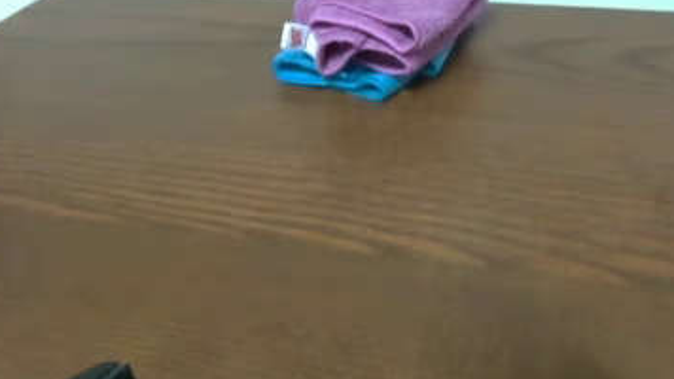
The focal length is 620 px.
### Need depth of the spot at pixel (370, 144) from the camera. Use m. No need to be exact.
0.42 meters

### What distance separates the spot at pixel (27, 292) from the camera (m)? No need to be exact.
0.35 meters

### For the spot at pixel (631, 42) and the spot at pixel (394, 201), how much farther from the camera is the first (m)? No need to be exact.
0.12 meters

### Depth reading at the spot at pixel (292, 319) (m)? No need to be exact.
0.31 meters

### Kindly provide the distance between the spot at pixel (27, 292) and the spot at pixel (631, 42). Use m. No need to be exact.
0.48 meters

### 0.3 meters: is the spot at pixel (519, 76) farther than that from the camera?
Yes

